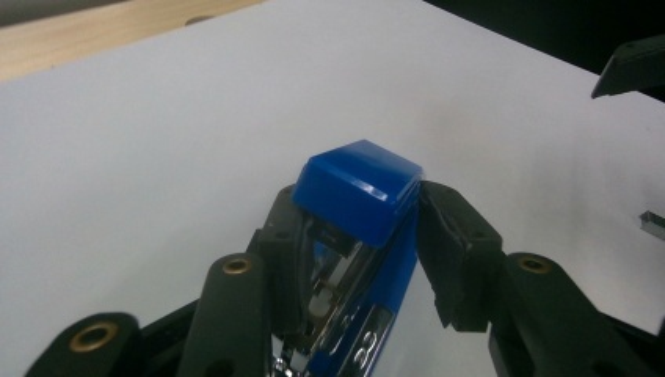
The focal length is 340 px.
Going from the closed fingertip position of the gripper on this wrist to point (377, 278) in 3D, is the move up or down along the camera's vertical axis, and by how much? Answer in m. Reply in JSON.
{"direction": "down", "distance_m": 0.031}

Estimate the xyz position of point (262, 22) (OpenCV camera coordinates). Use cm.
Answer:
(-6.5, -15.4, 31.5)

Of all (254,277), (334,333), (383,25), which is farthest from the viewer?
(383,25)

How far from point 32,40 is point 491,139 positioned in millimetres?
373

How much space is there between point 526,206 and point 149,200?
23.0cm

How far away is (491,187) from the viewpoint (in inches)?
9.14

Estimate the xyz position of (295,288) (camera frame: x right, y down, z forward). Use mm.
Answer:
(-8, 22, 76)

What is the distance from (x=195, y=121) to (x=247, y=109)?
0.035 m

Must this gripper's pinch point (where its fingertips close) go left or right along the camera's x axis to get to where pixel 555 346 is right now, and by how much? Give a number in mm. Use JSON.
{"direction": "right", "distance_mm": 23}

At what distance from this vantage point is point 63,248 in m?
0.145

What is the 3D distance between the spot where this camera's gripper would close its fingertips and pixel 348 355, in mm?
56

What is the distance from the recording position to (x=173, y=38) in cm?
26.8

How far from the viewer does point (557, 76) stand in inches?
15.15

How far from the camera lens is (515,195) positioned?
23.3 cm

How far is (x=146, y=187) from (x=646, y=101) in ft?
1.706

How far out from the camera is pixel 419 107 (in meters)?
0.279

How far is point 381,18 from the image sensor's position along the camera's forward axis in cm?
38.1

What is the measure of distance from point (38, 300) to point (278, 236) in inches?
4.71

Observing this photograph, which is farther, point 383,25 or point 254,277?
point 383,25

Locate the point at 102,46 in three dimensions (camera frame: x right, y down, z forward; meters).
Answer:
(-0.191, -0.118, 0.280)

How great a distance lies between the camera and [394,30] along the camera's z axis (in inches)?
14.38

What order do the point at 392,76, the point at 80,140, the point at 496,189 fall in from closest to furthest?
the point at 80,140
the point at 496,189
the point at 392,76

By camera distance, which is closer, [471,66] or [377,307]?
[377,307]

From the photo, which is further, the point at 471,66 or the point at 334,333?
the point at 471,66

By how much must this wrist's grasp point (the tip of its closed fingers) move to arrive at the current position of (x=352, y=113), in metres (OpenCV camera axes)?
(0.005, -0.063, 0.139)

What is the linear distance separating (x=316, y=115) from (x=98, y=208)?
143 mm

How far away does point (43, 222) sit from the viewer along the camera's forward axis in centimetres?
15.1
